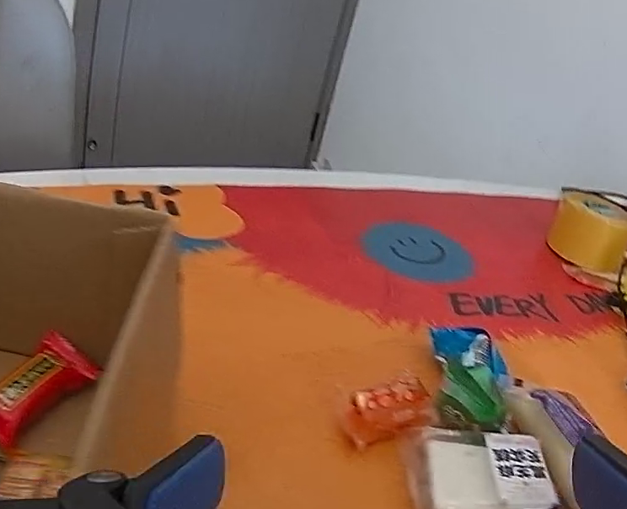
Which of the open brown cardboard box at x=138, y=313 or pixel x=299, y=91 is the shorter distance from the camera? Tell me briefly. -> Going with the open brown cardboard box at x=138, y=313.
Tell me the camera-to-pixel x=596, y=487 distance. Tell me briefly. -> Approximately 11.8 centimeters.
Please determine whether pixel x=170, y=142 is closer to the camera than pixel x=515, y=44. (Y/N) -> N.
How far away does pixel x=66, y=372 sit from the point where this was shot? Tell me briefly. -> 28.2 centimeters, roughly.
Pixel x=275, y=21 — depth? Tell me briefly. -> Its depth is about 188.7 centimeters.
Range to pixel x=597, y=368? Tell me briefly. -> Around 41.1 centimeters.
